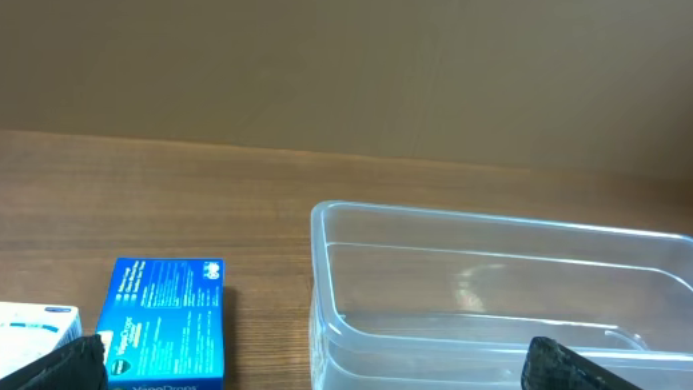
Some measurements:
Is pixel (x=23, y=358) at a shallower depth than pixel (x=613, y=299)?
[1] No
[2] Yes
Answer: [2]
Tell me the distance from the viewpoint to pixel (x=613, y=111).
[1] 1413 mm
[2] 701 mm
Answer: [2]
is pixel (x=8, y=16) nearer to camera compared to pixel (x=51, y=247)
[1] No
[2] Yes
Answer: [1]
